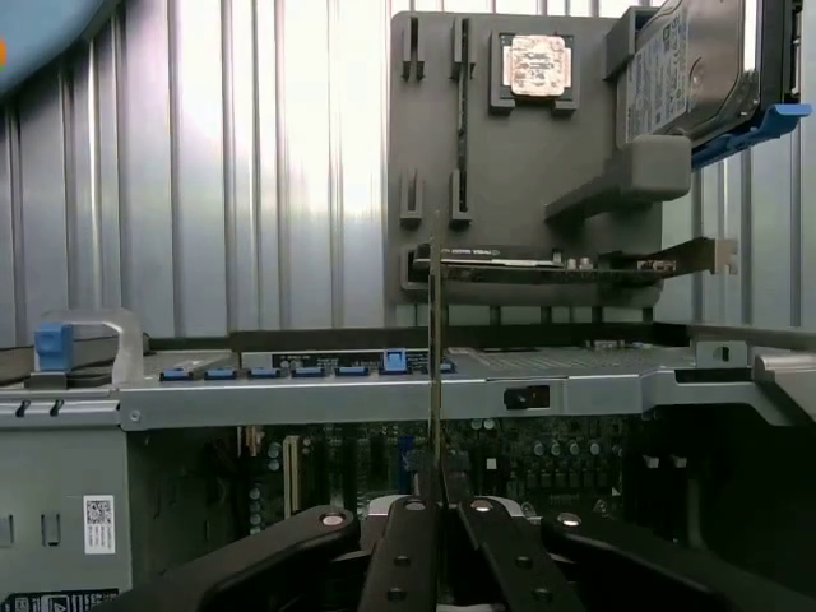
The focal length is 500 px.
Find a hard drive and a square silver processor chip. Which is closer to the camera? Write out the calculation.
Hard drive: pixel (712, 63), depth ≈ 25.7 cm
Square silver processor chip: pixel (539, 58), depth ≈ 35.8 cm
Comparison: 25.7 < 35.8
Closer to the camera: hard drive
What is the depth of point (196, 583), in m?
0.078
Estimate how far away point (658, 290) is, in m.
0.380
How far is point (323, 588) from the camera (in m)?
0.095
